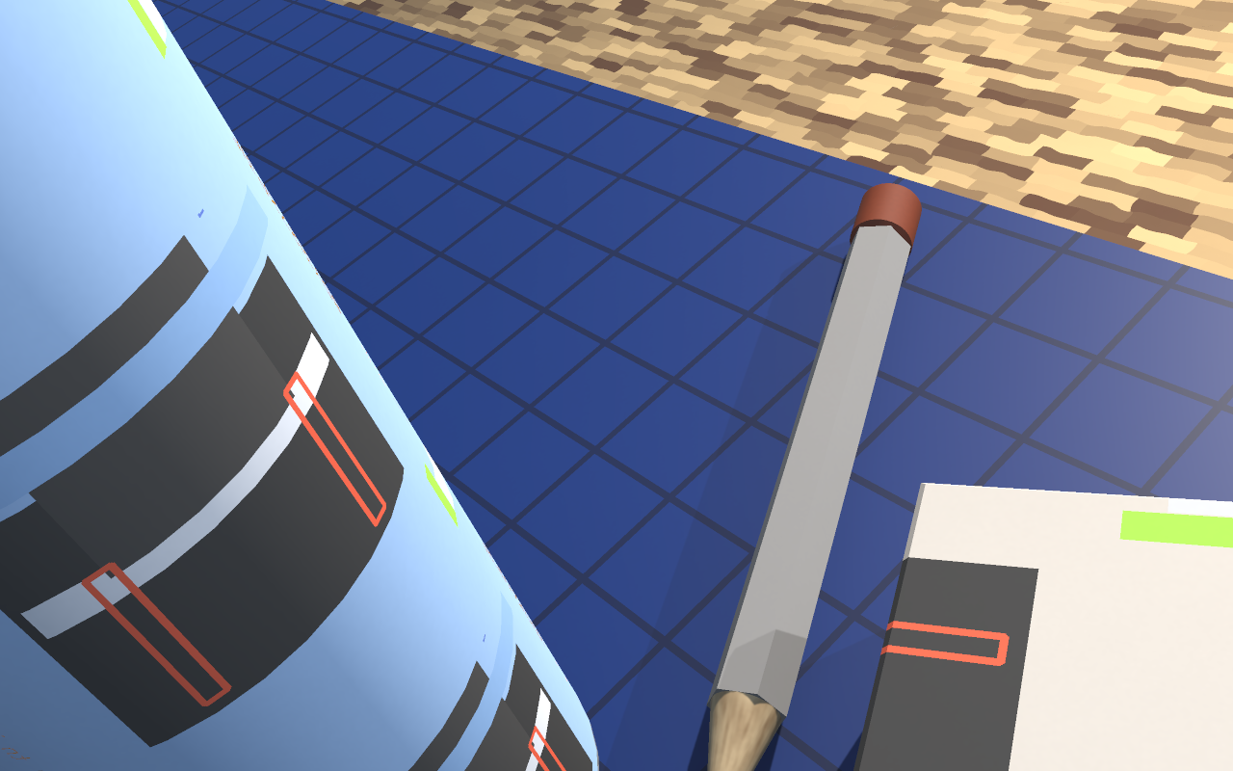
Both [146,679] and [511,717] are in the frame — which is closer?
[146,679]

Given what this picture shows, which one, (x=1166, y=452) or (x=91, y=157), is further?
(x=1166, y=452)

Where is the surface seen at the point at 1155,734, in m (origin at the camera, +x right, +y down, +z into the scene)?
(0.051, 0.033, 0.117)

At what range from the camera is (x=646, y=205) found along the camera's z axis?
253 mm

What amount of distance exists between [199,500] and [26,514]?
0.041 feet

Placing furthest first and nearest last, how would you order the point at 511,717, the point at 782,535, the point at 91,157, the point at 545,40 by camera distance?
1. the point at 545,40
2. the point at 782,535
3. the point at 511,717
4. the point at 91,157

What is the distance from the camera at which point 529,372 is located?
8.92 inches

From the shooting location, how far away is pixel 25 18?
0.257 ft

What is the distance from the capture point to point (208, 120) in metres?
0.10

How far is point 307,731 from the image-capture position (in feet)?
0.36

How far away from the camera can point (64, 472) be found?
87 millimetres

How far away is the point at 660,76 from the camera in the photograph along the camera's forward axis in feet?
5.47

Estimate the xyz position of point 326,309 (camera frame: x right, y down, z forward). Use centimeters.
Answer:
(-2.6, -0.7, 11.1)

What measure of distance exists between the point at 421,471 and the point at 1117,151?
1.28 metres

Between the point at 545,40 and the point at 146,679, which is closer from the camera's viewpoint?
the point at 146,679

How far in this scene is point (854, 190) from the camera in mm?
235

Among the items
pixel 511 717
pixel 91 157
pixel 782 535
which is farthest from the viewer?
pixel 782 535

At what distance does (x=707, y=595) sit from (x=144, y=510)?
0.330ft

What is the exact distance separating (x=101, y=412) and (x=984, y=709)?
0.09 metres

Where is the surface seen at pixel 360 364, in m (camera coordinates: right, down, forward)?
(-0.024, -0.002, 0.116)

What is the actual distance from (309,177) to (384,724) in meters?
0.22

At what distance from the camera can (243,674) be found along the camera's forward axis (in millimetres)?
103

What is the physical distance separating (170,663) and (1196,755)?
0.302 feet
